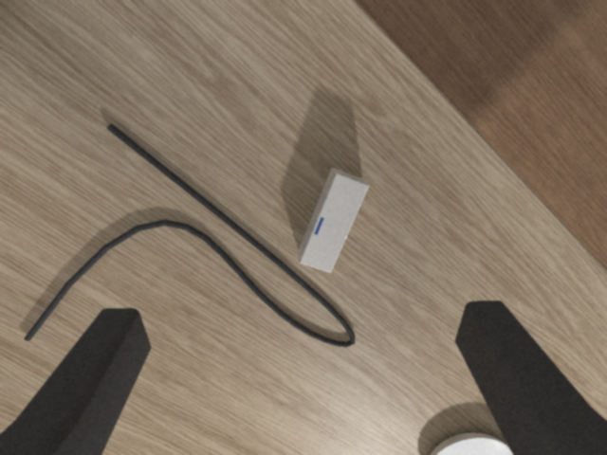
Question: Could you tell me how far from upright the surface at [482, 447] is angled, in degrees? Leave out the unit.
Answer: 90

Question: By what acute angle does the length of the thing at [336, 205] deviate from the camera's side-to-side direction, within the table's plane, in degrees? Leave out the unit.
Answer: 69

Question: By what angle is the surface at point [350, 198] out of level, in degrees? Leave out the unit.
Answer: 0

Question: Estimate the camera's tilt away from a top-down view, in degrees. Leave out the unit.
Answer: 19

